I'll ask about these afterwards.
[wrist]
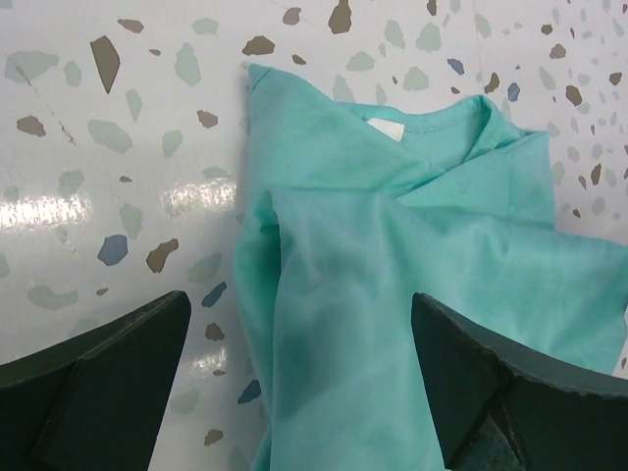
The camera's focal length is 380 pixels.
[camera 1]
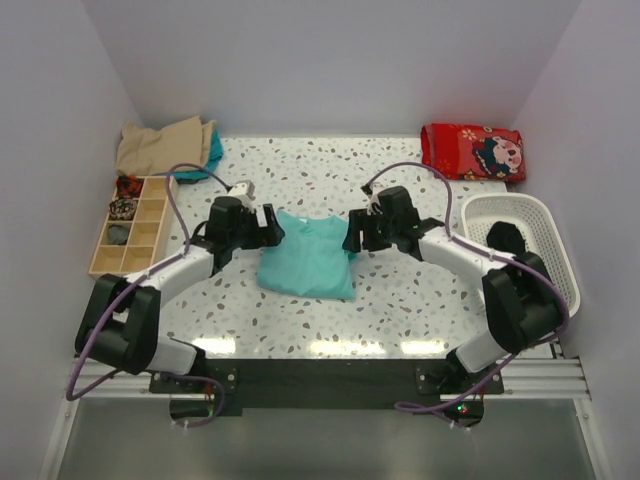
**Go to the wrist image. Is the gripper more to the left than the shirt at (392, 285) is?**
Yes.

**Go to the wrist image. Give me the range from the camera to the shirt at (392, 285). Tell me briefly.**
8.1 inches or so.

